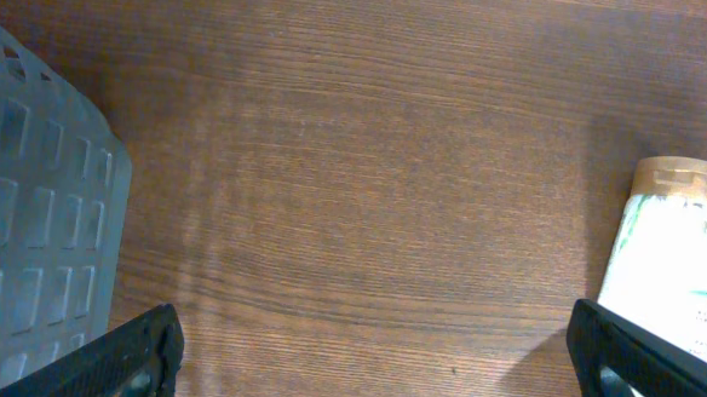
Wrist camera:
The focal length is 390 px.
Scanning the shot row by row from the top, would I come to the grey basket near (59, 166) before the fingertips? Yes.
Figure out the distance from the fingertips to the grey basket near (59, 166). The fingertips are 0.198 m from the grey basket.
